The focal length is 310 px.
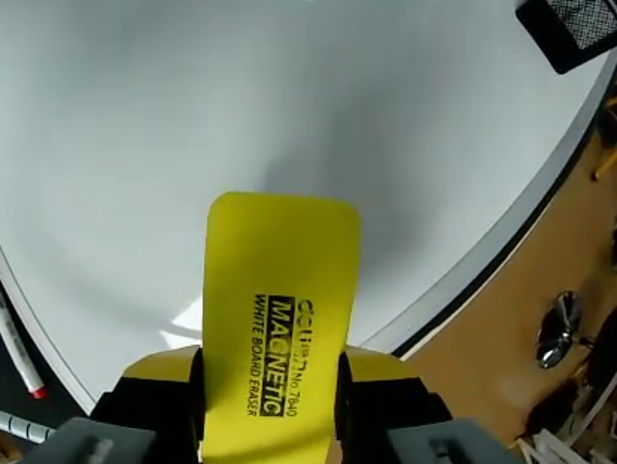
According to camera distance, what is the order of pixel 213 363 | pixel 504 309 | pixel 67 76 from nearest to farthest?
pixel 213 363 < pixel 67 76 < pixel 504 309

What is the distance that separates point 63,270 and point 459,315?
0.269 meters

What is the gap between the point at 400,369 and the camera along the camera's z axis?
0.093 m

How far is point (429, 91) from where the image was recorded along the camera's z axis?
0.583 ft

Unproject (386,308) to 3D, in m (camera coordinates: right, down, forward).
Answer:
(0.047, 0.045, 0.179)

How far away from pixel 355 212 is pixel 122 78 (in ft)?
0.554

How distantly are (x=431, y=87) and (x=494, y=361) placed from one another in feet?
0.685

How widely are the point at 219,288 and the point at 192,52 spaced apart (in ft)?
0.494

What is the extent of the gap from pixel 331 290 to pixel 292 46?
0.148 metres

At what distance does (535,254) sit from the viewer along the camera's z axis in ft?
0.668

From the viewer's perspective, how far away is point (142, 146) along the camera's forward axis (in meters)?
0.160

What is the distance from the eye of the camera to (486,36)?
18.3cm

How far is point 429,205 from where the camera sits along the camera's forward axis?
18.0cm

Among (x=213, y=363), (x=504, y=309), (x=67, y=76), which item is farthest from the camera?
(x=504, y=309)

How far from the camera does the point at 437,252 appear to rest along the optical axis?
18.1 cm

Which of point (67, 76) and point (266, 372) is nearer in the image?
point (266, 372)

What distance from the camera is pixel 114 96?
15.6 cm

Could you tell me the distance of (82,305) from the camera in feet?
0.519

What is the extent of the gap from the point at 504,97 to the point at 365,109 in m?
0.117

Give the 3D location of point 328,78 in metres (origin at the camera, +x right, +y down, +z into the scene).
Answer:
(0.014, -0.090, 0.170)

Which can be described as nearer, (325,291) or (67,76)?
(325,291)

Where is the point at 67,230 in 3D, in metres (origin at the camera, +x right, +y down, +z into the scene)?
(-0.150, 0.001, 0.156)
